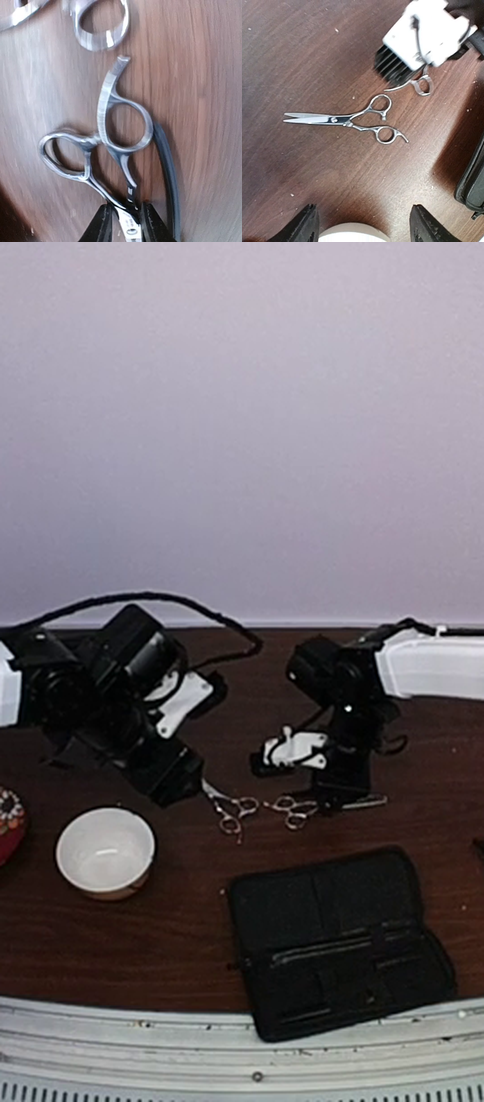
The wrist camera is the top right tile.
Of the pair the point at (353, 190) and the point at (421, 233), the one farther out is the point at (353, 190).
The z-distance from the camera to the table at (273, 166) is 21.5 cm.
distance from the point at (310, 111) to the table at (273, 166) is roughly 9.8 cm
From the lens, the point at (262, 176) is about 21.4 cm away.
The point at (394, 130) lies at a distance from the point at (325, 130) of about 9.0 cm.
